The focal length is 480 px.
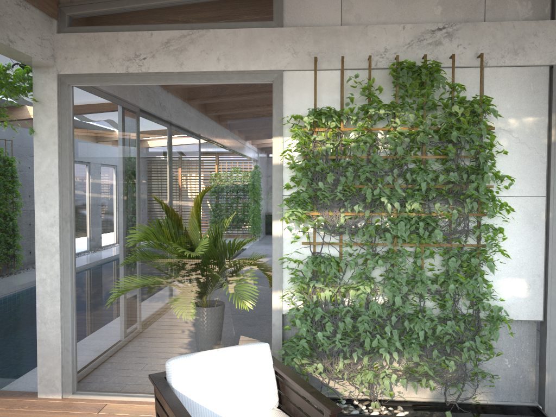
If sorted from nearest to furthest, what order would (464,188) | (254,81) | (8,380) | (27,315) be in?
(464,188) → (254,81) → (8,380) → (27,315)

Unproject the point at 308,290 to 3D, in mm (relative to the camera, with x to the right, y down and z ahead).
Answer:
(230, 628, 3676)

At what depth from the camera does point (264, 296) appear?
151 inches

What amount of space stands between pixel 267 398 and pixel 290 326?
1.01m

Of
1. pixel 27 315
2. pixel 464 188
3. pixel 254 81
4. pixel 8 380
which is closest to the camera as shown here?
pixel 464 188

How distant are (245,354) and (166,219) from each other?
1427 millimetres

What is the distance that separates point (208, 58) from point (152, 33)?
19.3 inches

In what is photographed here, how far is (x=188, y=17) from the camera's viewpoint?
150 inches

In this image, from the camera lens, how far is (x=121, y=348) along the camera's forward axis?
3.97 metres

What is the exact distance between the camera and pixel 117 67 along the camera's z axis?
382 centimetres

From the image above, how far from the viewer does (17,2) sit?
340 centimetres

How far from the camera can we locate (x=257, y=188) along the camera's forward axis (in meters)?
3.82

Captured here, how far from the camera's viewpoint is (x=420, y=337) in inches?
139

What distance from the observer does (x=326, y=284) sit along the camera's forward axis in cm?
353

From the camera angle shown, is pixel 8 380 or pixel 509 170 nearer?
pixel 509 170

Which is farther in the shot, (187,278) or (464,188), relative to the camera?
(187,278)

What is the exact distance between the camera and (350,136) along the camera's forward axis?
12.2 feet

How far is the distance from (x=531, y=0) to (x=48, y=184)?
399 centimetres

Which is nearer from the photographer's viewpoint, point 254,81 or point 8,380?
point 254,81

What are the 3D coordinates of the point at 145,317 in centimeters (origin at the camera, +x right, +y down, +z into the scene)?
(-109, 89, 394)

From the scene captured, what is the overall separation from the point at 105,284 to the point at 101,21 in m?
2.13

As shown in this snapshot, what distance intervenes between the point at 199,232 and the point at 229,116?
3.13 feet

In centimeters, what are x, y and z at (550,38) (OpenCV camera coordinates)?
(199, -125, 353)
